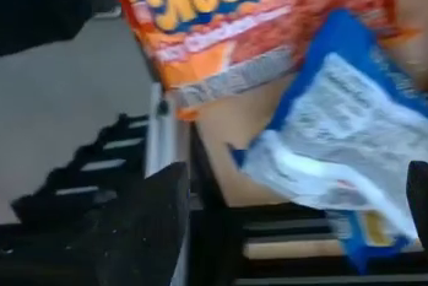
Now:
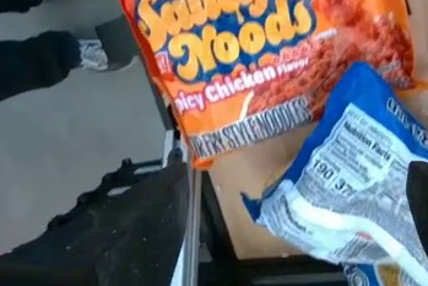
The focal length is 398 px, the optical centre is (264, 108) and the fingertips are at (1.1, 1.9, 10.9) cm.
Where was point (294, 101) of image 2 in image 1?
[276, 50]
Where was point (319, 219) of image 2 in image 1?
[302, 167]
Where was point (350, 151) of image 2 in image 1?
[331, 101]
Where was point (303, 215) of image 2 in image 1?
[286, 164]
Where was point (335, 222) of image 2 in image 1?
[317, 170]
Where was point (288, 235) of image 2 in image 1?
[273, 183]
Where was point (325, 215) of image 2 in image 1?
[307, 163]
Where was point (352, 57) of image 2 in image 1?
[334, 4]
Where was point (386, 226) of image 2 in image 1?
[368, 174]
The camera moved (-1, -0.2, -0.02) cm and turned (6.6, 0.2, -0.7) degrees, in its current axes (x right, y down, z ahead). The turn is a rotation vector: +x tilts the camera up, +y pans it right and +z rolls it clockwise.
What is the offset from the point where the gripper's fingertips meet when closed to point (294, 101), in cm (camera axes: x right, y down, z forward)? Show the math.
In image 1: (276, 50)
Lens distortion: small
With the camera's turn undone = (276, 50) rotated by (-6.6, -0.2, 0.7) degrees = (275, 96)
Disparity in x = 275 − 294 = -19 px
Pixels from centre = 275 − 264 = 11 px
Depth = (focal length × move right − pixels from centre × move ahead) / disparity = (398 × (-1) − 11 × (-0.02)) / (-19) = (-398 − (-0.22)) / (-19) = -397.78 / (-19) = 20.9 cm
Right of the camera = (x − centre x) × depth / focal length = (294 − 264) × 20.9 / 398 = 1.6 cm
Down from the camera = (y − centre y) × depth / focal length = (101 − 108) × 20.9 / 398 = -0.4 cm
From the fingertips = (right, down, depth) − fingertips = (1.6, -0.4, 20.9) − (1.1, 1.9, 10.9) = (0.5, -2.3, 10.0) cm
If I closed now, would that point be between the fingertips? no
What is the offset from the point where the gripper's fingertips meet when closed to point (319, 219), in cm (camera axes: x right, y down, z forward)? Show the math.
In image 1: (302, 167)
Lens distortion: small
With the camera's turn undone = (302, 167) rotated by (-6.6, -0.2, 0.7) degrees = (300, 215)
Disparity in x = 300 − 319 = -19 px
Pixels from centre = 300 − 264 = 36 px
Depth = (focal length × move right − pixels from centre × move ahead) / disparity = (398 × (-1) − 36 × (-0.02)) / (-19) = (-398 − (-0.72)) / (-19) = -397.28 / (-19) = 20.9 cm
Right of the camera = (x − centre x) × depth / focal length = (319 − 264) × 20.9 / 398 = 2.9 cm
Down from the camera = (y − centre y) × depth / focal length = (219 − 108) × 20.9 / 398 = 5.8 cm
From the fingertips = (right, down, depth) − fingertips = (2.9, 5.8, 20.9) − (1.1, 1.9, 10.9) = (1.8, 3.9, 10.0) cm
If I closed now, would that point be between the fingertips? no
